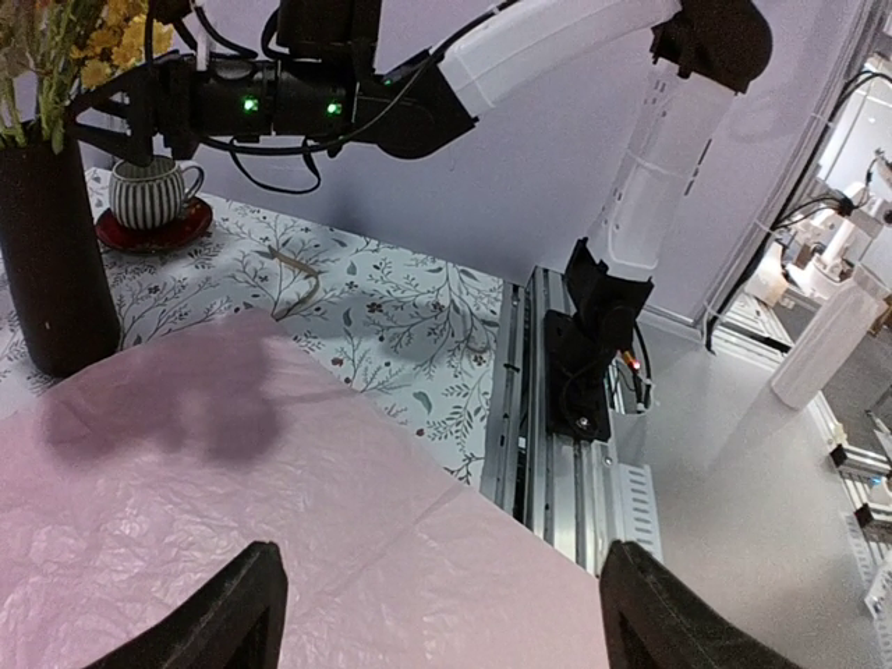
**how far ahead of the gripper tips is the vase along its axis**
21.5 centimetres

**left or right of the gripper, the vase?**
Left

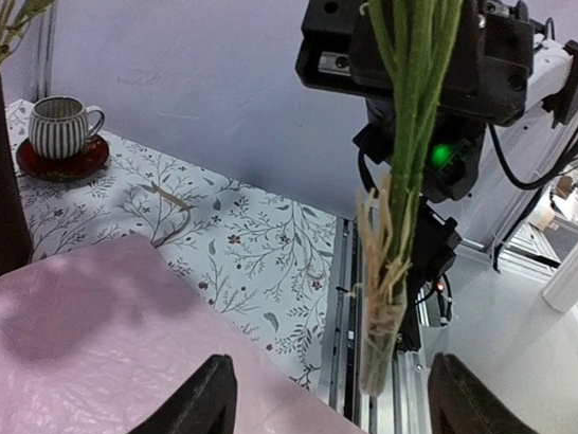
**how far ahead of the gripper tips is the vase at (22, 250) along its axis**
17.1 centimetres

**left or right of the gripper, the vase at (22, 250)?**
Left

